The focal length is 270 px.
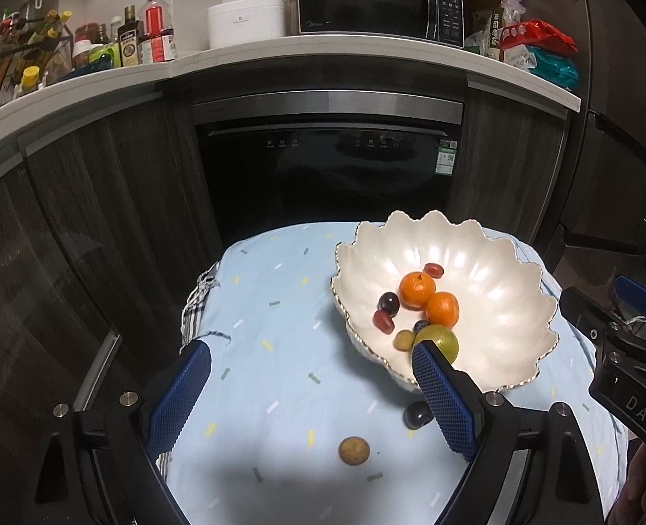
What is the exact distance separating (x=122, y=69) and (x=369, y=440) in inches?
23.88

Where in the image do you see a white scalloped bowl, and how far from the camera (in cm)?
(492, 302), 32.1 cm

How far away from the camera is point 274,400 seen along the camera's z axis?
24.1cm

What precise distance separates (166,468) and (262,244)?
349mm

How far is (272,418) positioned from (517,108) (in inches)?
28.54

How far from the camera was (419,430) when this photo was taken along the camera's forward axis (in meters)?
0.213

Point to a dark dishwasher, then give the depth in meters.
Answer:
[327, 173], 0.583 meters

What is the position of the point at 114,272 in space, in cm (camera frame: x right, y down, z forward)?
(-34.3, 1.5, 35.5)

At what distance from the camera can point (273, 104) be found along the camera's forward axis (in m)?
0.481

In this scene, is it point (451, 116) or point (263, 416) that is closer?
point (263, 416)

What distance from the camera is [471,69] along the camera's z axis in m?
0.371

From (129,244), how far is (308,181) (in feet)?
1.307

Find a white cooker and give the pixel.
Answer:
[245, 20]

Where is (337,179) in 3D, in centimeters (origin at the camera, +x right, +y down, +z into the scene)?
(3.2, -18.5, 59.0)

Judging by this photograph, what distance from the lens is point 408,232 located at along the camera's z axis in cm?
38.2

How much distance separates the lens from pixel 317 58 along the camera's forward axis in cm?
41.7

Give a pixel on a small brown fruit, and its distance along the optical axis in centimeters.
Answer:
[402, 340], 27.3 centimeters

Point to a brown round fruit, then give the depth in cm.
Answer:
[354, 451], 18.7 cm

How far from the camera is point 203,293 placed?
35.0cm

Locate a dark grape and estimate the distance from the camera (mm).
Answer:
[418, 415], 210 mm

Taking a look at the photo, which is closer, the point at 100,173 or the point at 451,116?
the point at 100,173

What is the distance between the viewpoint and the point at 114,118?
0.305 meters

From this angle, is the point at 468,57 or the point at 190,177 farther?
the point at 190,177
